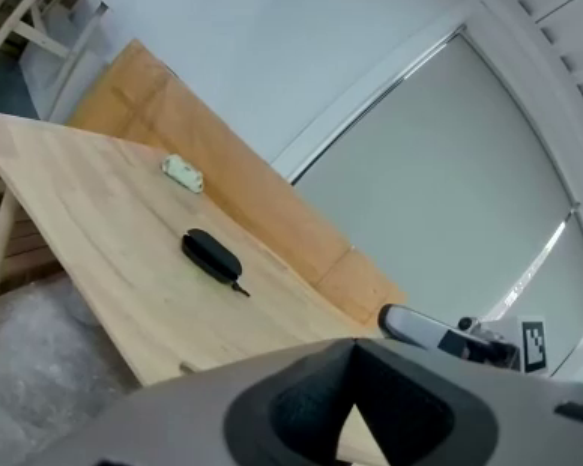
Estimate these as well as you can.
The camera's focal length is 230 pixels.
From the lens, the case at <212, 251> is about 53.4 cm away.
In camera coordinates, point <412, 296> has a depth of 118.0 cm.
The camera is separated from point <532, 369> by 12.0 cm.
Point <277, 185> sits 96.8 cm from the camera.
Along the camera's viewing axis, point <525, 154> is 97.9 cm out.
